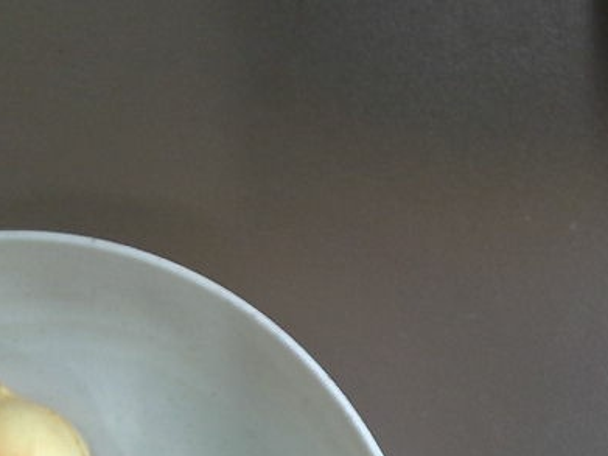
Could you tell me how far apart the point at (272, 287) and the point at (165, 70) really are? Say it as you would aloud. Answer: Two inches
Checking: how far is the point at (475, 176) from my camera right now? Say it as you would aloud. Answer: Six inches
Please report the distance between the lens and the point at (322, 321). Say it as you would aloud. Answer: Six inches
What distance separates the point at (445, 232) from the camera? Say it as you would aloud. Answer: Six inches
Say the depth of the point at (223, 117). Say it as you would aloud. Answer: Seven inches
